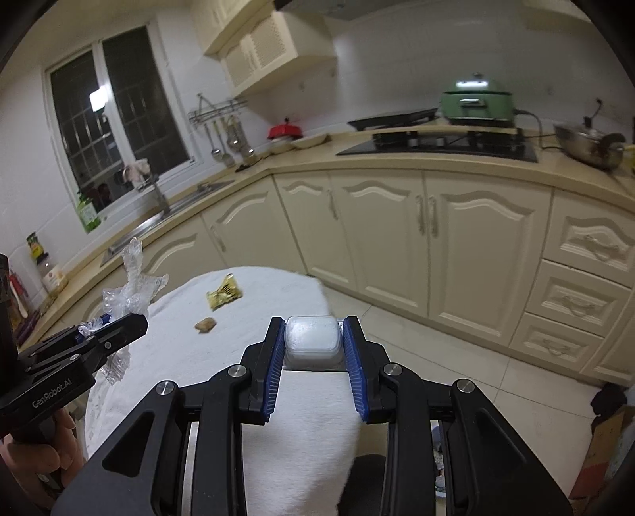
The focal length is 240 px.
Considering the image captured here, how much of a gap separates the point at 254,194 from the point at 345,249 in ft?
1.707

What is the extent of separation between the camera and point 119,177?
3.850ft

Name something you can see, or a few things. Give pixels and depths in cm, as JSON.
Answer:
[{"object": "small white plastic cup", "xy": [312, 337], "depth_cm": 10.9}]

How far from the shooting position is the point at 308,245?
1.348 m

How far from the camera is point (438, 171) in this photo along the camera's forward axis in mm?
606

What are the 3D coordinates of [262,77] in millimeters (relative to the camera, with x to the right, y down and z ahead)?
(-293, -1098, 1148)

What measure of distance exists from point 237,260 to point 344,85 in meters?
1.163

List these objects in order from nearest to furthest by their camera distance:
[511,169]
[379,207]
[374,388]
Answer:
[374,388] < [511,169] < [379,207]

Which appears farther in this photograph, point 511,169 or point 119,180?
point 119,180

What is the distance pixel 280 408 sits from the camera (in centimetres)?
24.3

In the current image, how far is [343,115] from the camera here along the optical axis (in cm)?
130.1

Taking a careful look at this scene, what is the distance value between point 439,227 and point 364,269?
1.564ft

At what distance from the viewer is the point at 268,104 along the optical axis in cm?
160.6

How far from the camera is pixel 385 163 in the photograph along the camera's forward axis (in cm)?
71.7

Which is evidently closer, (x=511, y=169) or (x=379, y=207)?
(x=511, y=169)

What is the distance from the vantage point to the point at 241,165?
1.503 metres

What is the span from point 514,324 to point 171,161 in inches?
81.19

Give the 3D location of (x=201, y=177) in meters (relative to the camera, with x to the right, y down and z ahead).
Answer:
(-0.744, -0.561, 1.472)
